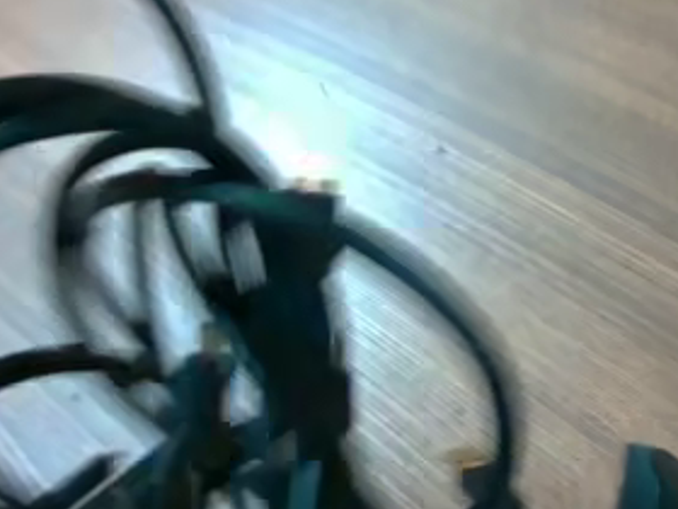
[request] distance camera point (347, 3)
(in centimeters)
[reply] Looks like 48.3 cm.
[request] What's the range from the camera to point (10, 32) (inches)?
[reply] The depth is 22.3 in.
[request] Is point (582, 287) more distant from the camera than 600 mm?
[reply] no
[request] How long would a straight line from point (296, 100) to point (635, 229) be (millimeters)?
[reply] I'd say 210 mm.
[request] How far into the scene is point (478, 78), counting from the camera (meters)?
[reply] 0.432 m or so.
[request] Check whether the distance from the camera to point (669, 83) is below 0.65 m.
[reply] yes
